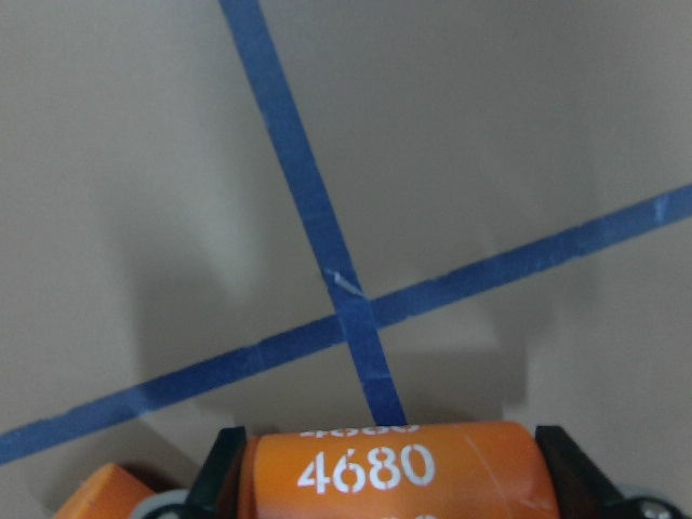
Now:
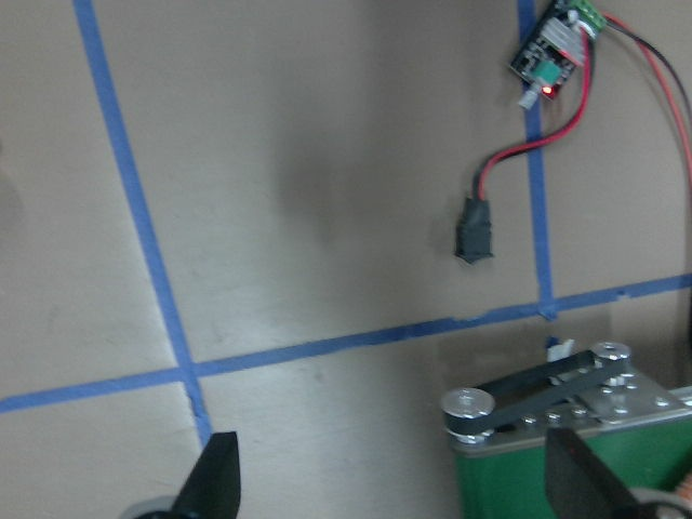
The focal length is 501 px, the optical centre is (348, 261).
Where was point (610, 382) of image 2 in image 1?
out of view
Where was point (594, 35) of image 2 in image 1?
out of view
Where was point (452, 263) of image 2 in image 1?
out of view
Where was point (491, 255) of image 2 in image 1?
out of view
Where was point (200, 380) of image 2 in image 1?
out of view
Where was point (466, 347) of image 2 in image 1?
out of view
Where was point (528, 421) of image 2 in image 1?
out of view
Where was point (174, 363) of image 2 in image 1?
out of view
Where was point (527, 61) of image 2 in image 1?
out of view
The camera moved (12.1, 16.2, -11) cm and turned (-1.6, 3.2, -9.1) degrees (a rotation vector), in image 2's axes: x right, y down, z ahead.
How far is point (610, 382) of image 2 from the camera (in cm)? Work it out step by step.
Match in image 1: out of view, so can't triangulate
Depth by eye ~ 30.4 cm
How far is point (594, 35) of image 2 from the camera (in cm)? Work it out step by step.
Match in image 1: out of view, so can't triangulate
Depth by eye ~ 28.6 cm
